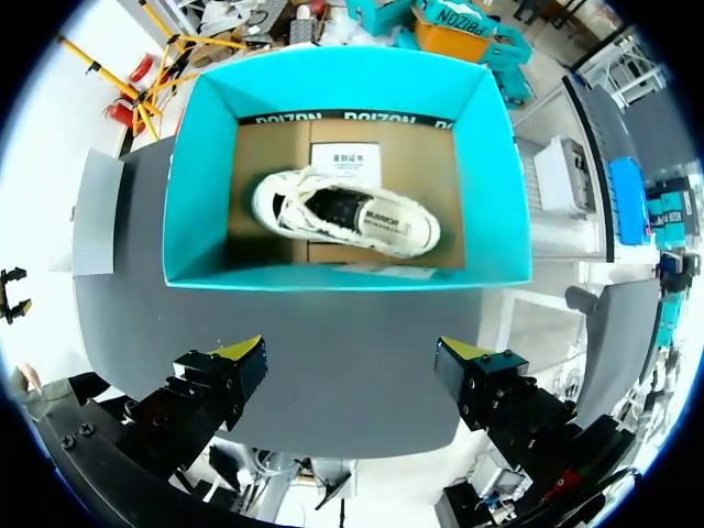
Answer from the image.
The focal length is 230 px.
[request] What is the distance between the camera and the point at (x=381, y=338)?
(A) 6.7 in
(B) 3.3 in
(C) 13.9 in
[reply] C
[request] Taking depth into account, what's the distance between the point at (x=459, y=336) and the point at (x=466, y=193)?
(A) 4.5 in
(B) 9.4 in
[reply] B
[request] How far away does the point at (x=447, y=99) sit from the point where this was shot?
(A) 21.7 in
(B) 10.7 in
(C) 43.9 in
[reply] B
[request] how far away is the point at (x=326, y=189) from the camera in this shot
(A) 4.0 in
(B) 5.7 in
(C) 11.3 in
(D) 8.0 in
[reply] C
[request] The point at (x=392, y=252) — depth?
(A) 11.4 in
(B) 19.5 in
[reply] A
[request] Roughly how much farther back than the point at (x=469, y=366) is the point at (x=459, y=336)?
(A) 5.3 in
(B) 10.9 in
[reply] B
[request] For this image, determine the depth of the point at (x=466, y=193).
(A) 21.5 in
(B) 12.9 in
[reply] B
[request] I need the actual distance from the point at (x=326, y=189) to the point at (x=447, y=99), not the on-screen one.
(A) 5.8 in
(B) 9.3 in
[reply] B
